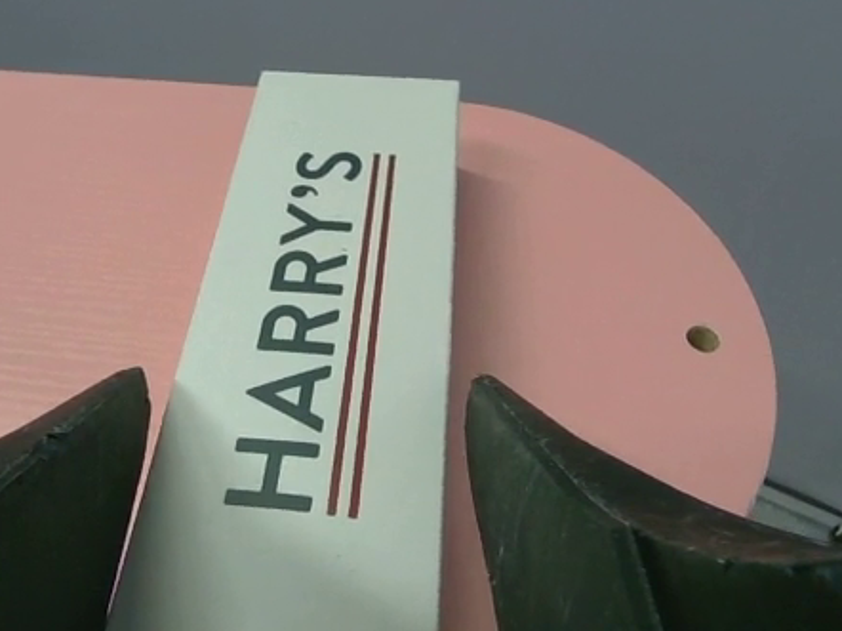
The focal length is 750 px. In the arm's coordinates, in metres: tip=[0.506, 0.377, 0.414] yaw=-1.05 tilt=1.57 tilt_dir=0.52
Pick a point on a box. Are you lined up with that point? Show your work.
Box: at (273, 609)
Where the gripper would land, going straight down: (301, 391)
Offset right in the picture ≈ -0.003 m
Offset up in the picture ≈ -0.045 m
Picture right, in the arm's axes = (cos(yaw), sin(yaw)) = (cos(-1.05), sin(-1.05)) = (0.498, -0.867)
Picture up, in the arm's axes = (-sin(yaw), cos(yaw)) = (0.867, 0.498)
Move = offset right × picture right + offset up × picture up = -0.003 × (0.498, -0.867) + (-0.045) × (0.867, 0.498) = (-0.041, -0.020) m
Target = tip + move = (0.506, 0.377) + (-0.041, -0.020) = (0.465, 0.357) m
Length of the move = √((-0.041)² + (-0.020)²) = 0.046 m
Lined up (within 0.02 m)? 0.046 ≥ 0.02, so no
